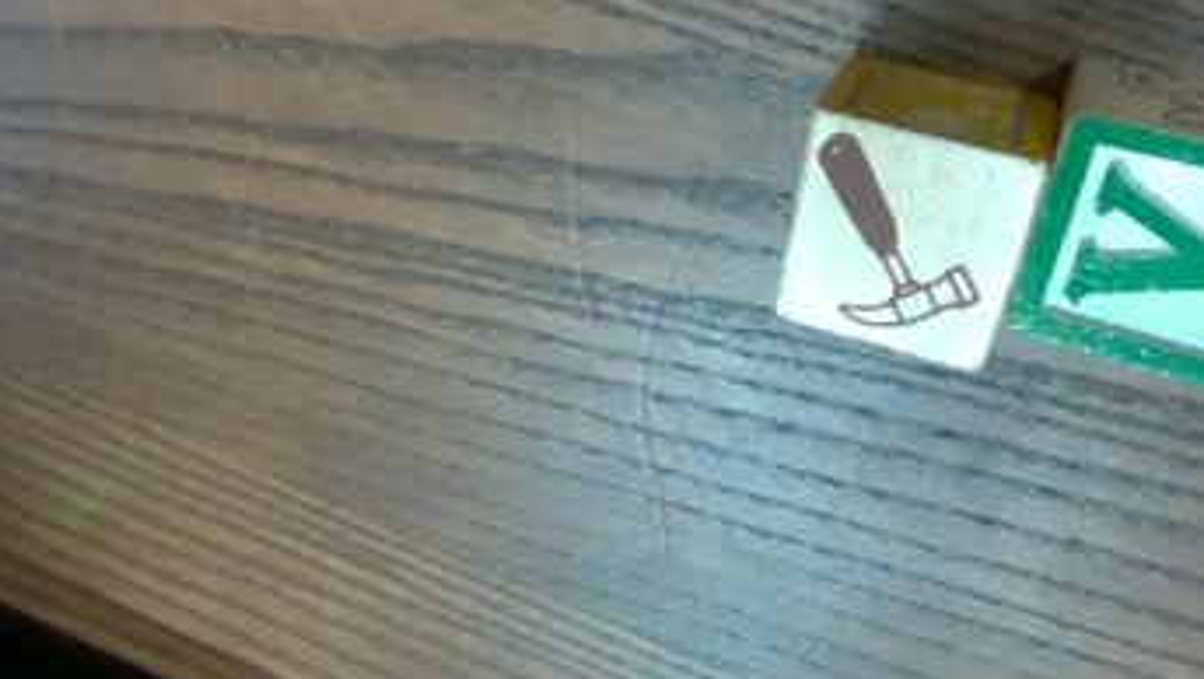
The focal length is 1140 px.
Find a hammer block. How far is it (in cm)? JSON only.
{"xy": [908, 250], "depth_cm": 14.5}
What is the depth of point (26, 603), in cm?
30.6
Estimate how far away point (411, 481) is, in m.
0.24
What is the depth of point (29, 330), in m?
0.25
